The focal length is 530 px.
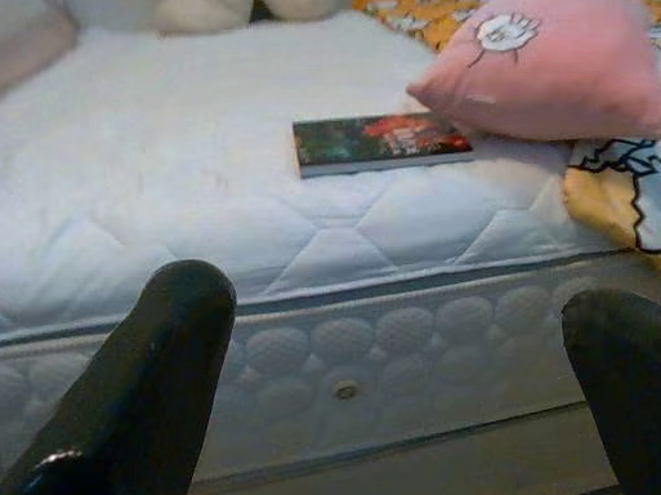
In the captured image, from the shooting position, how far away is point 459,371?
1.960 ft

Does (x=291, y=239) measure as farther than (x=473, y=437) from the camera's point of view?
No

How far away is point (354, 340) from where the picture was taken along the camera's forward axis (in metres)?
0.541

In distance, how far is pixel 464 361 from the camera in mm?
592

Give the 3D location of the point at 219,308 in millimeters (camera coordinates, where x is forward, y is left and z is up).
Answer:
(96, 20, -11)

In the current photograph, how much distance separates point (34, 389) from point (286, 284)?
0.799 ft

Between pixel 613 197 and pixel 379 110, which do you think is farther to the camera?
pixel 379 110

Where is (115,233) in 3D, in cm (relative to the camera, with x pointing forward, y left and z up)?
(51.3, 20.2, 1.2)

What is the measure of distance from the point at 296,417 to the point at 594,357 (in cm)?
51.5

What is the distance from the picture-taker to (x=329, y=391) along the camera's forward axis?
22.18 inches

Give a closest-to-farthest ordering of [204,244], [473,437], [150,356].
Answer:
1. [150,356]
2. [204,244]
3. [473,437]

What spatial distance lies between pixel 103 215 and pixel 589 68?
1.649 feet

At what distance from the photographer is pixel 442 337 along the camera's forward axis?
1.861ft

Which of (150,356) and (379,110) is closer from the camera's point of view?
(150,356)

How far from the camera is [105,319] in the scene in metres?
0.486

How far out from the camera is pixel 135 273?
49.0 centimetres

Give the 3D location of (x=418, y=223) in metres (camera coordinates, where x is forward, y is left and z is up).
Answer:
(0.528, -0.089, 0.023)

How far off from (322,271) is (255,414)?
17.4 centimetres

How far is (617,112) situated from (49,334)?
0.564 meters

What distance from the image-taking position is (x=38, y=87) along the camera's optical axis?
1.025 metres

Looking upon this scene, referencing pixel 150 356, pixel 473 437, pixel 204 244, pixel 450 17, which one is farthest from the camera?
pixel 450 17

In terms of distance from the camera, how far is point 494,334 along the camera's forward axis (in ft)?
1.911

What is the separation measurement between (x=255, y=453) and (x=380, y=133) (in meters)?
0.390
